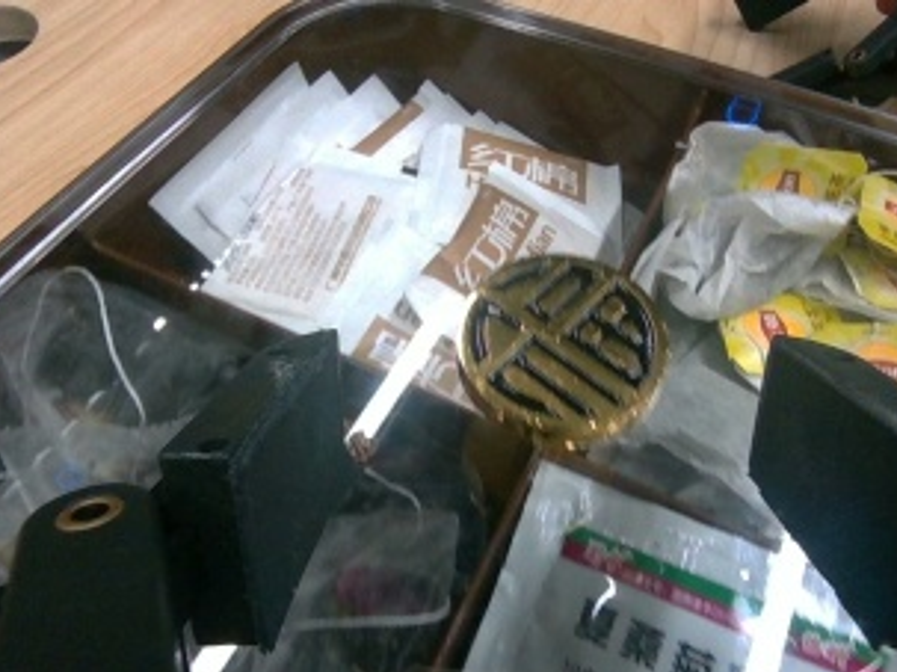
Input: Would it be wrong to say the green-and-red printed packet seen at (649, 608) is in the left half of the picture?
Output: Yes.
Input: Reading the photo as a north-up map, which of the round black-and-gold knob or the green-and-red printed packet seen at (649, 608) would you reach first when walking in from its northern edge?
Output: The round black-and-gold knob.
